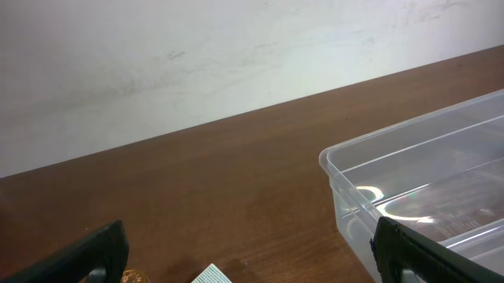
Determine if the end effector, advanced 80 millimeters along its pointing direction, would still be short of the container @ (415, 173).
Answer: yes
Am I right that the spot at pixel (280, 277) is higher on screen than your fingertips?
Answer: No.
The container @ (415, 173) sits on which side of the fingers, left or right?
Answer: Right, that's it.
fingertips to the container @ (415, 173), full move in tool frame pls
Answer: Move the gripper 195 millimeters right, 95 millimeters down and 186 millimeters forward.
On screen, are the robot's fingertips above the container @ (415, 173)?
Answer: No.
